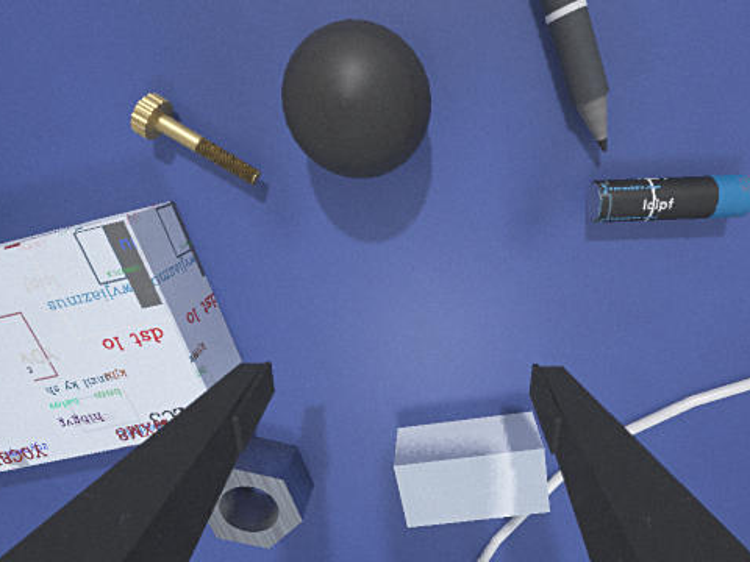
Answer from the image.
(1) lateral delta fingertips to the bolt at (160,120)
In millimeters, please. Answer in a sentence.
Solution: To line the gripper up with the bolt at (160,120), it needs to move 78 millimeters to the left.
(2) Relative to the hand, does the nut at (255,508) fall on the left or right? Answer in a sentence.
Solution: To reach the nut at (255,508), the hand has to go left.
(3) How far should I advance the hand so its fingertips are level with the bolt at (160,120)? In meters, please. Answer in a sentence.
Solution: The gripper's remaining advance to be level with the bolt at (160,120) is 0.046 meters.
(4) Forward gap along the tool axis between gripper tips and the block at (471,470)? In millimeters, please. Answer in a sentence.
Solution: The approach depth from the fingertips to the block at (471,470) is about 29 millimeters.
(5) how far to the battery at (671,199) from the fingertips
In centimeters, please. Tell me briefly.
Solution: The battery at (671,199) sits 10.4 centimeters from the gripper's fingertips.
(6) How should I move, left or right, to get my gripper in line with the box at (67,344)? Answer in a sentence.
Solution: With respect to the fingers, the box at (67,344) is located on the left.
